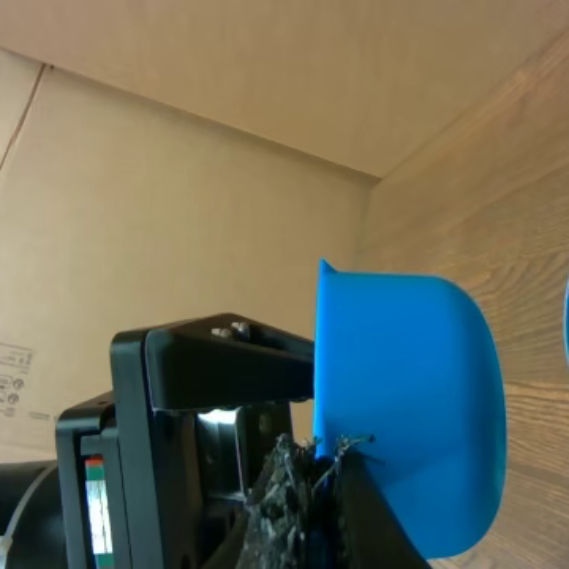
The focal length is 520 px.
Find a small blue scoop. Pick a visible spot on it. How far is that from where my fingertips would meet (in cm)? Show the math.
Where the fingertips would meet: at (329, 470), depth ≈ 9.5 cm
Small blue scoop: at (406, 369), depth ≈ 10.6 cm
Ahead = object depth - fingertip depth = 10.6 - 9.5 = 1.1 cm
Right of the fingertips ≈ 1.6 cm
Down from the fingertips ≈ -1.7 cm
Distance = sqrt(ahead^2 + right^2 + down^2) = sqrt(1.1^2 + 1.6^2 + (-1.7)^2) = 2.6 cm
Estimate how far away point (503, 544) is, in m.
0.452
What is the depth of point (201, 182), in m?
0.923
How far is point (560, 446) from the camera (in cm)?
41.6
